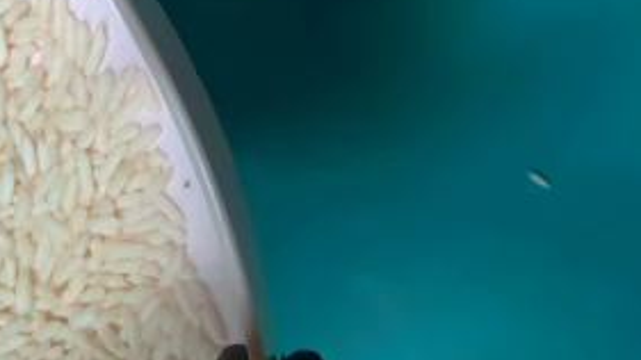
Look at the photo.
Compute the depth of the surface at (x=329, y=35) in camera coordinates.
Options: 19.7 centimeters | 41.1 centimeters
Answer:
19.7 centimeters
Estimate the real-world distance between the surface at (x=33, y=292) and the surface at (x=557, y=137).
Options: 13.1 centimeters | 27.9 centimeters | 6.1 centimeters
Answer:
13.1 centimeters
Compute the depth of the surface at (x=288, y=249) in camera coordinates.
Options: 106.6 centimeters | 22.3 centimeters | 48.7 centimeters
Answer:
22.3 centimeters
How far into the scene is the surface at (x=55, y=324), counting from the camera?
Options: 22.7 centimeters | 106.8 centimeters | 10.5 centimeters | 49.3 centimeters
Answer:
10.5 centimeters
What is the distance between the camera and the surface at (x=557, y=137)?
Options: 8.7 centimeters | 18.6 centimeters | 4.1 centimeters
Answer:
18.6 centimeters
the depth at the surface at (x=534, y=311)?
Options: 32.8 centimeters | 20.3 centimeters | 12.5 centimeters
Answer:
20.3 centimeters
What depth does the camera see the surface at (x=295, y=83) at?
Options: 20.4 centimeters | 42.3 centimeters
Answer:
20.4 centimeters
